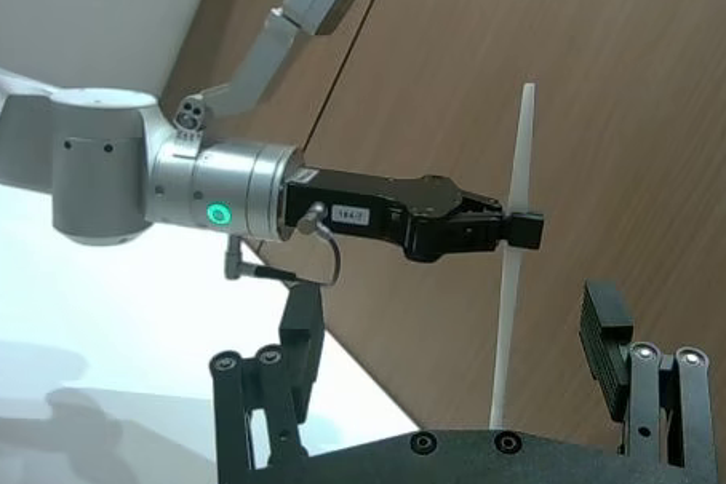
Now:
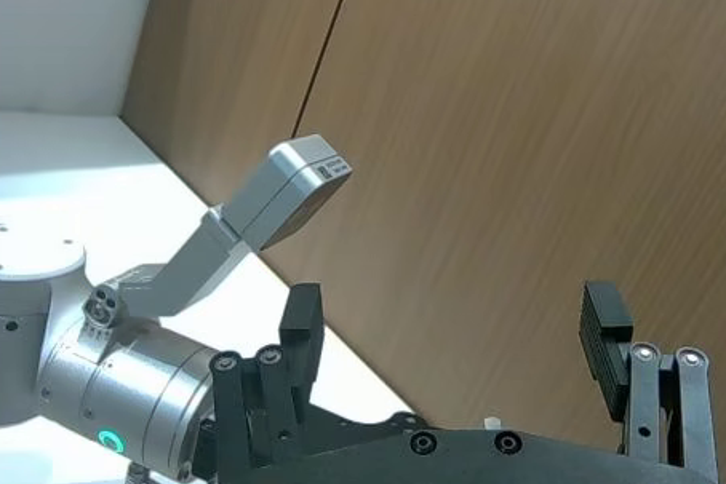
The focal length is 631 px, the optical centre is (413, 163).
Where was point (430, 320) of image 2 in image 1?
[417, 310]
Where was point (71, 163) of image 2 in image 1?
hidden
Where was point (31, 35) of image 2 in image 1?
[79, 45]
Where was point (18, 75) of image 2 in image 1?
[61, 80]
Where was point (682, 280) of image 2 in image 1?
[650, 257]
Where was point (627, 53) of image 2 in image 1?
[608, 58]
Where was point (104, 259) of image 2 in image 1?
hidden
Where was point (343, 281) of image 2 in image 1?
[337, 278]
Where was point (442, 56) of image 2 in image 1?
[447, 67]
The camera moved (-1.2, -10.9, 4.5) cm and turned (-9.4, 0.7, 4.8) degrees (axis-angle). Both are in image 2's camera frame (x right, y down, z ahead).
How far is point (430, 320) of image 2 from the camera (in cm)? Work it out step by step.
Match in image 1: (417, 310)
Lens distortion: small
With the camera's turn undone = (417, 310) rotated by (9.4, -0.7, -4.8) degrees = (417, 204)
Shift in y = 204 − 320 = -116 px
Pixels from centre = 204 − 163 = 41 px
Depth = (focal length × move down − pixels from centre × move ahead) / shift = (631 × (-10.9) − 41 × 4.5) / (-116) = (-6877.9 − 184.5) / (-116) = -7062.4 / (-116) = 60.9 cm
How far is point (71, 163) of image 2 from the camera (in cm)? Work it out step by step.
Match in image 1: hidden, so can't triangulate
Estimated depth ≈ 79.0 cm
